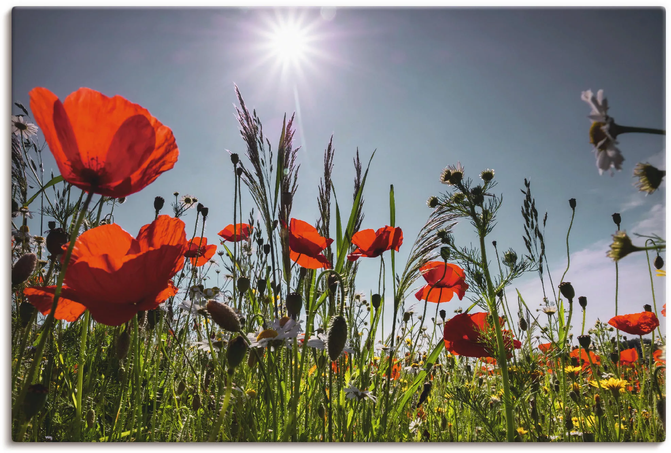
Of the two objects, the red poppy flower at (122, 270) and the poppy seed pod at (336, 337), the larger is the red poppy flower.
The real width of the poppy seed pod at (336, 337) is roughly 10 mm.
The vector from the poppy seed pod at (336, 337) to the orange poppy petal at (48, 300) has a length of 133 mm.
